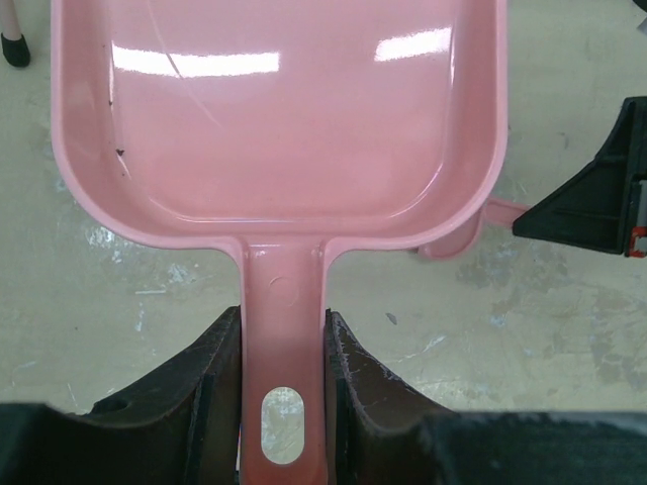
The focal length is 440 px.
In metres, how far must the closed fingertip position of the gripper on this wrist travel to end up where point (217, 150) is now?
0.066

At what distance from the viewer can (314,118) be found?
162mm

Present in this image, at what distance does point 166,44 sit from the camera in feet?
0.498

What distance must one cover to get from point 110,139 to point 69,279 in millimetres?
278

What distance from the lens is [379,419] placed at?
6.5cm

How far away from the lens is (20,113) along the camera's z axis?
0.375 m

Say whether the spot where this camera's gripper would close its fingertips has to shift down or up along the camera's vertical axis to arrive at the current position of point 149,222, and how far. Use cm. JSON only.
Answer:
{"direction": "up", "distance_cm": 3.2}

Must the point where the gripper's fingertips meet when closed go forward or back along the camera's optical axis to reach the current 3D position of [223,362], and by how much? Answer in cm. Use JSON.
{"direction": "back", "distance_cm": 5.0}

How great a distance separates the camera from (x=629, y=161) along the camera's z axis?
276mm

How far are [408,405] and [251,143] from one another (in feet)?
0.379

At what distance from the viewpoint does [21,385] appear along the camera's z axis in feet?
1.183

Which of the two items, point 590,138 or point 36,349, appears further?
point 590,138

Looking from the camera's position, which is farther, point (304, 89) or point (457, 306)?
point (457, 306)

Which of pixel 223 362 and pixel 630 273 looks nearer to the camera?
pixel 223 362

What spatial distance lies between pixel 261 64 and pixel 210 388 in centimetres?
12.0

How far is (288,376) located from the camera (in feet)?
0.423

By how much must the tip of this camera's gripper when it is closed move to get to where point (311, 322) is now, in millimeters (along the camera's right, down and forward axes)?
(10, -1, -16)

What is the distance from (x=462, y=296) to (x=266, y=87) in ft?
1.123

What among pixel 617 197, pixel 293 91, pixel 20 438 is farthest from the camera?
pixel 617 197

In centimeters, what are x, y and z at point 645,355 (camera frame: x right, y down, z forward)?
(34.7, 12.2, 47.5)

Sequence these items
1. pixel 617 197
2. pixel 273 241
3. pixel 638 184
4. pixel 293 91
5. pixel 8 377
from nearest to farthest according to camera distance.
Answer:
pixel 273 241
pixel 293 91
pixel 638 184
pixel 617 197
pixel 8 377

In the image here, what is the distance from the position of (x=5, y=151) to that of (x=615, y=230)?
48.9 cm

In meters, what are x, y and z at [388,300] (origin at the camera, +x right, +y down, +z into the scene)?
(0.063, 0.057, 0.426)

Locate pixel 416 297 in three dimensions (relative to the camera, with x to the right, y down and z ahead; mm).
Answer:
(91, 54, 431)

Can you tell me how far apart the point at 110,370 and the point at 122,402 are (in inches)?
13.84

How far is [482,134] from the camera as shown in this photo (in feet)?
0.480

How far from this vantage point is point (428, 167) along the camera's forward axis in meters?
0.164
